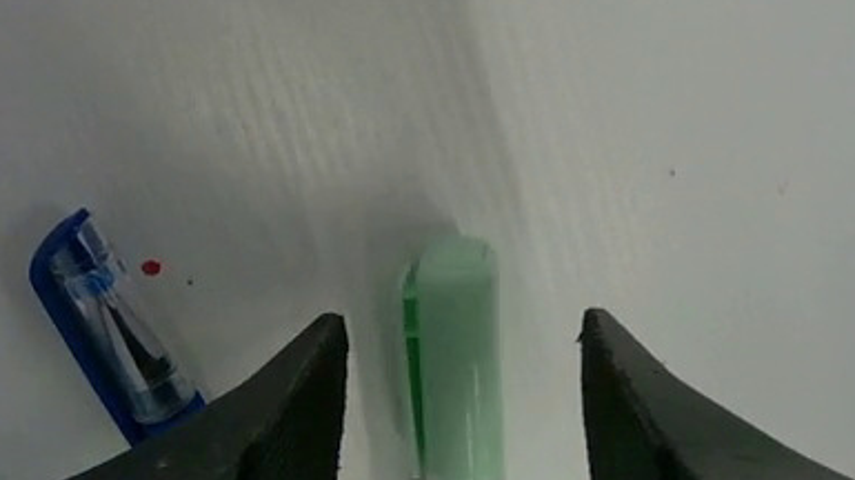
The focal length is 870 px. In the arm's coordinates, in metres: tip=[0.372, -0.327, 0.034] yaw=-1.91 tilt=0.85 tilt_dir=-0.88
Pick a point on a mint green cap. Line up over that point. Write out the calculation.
Mint green cap: pixel (451, 283)
Going straight down, the gripper lands at: (436, 318)
Offset right in the image ≈ 0.003 m
Offset up in the image ≈ 0.006 m
Image right, in the arm's axes = (cos(yaw), sin(yaw)) = (cos(-1.91), sin(-1.91)) = (-0.333, -0.943)
Image up, in the arm's axes = (-sin(yaw), cos(yaw)) = (0.943, -0.333)
Move = offset right × image right + offset up × image up = 0.003 × (-0.333, -0.943) + 0.006 × (0.943, -0.333) = (0.005, -0.005) m
New position = tip + move = (0.372, -0.327) + (0.005, -0.005) = (0.377, -0.332) m
Distance to move = √(0.005² + (-0.005)²) = 0.007 m
Lined up before moving (within 0.02 m)? 0.007 < 0.02, so yes
